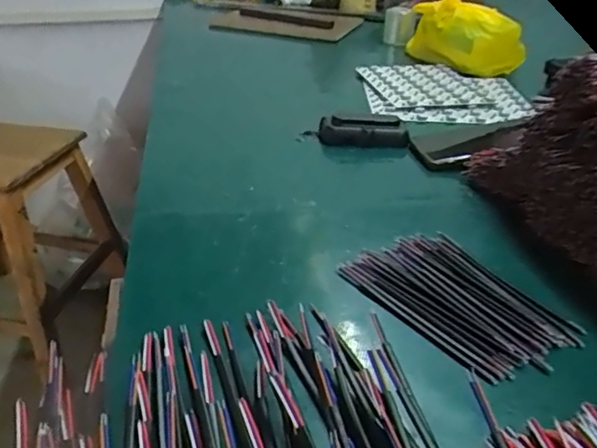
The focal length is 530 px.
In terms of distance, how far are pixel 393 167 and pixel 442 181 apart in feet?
0.253

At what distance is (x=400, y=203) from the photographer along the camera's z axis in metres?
0.688

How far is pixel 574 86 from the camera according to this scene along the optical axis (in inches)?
16.07

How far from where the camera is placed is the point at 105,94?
1408mm

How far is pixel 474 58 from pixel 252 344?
2.030 ft

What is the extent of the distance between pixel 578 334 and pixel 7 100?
148.1 cm

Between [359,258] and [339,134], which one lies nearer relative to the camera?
[359,258]

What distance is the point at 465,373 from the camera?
1.062ft

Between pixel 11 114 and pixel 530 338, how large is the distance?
1.444 metres

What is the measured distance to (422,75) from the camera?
0.803 m

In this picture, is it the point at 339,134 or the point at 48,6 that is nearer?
the point at 339,134

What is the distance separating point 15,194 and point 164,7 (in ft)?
2.141

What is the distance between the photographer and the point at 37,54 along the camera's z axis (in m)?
1.426

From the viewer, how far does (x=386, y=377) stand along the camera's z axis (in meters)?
0.276

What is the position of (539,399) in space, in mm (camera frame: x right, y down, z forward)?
(142, 103, 312)

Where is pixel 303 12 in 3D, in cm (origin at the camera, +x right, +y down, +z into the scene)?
(1.1, -49.4, 123.5)

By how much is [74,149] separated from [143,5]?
0.460 m

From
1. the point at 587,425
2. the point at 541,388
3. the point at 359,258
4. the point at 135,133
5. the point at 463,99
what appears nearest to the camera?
the point at 587,425

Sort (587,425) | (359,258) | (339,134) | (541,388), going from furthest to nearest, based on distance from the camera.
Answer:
(339,134)
(359,258)
(541,388)
(587,425)

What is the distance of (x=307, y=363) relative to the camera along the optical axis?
12.89 inches

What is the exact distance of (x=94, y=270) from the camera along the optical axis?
1457 millimetres

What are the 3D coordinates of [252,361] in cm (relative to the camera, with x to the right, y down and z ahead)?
(-2.9, 8.5, 32.8)

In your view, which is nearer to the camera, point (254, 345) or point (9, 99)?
point (254, 345)
